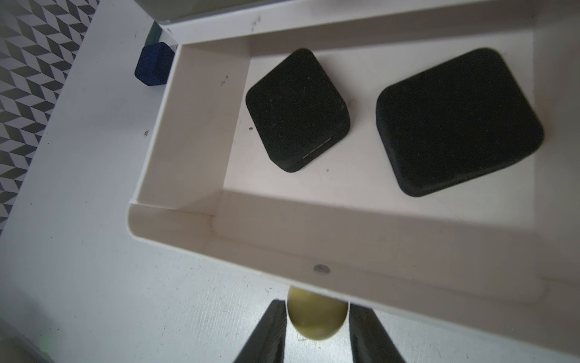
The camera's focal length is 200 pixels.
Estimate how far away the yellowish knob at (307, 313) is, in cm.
8.1
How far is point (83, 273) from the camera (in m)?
0.295
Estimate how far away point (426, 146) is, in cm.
10.7
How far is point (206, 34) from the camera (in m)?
0.103
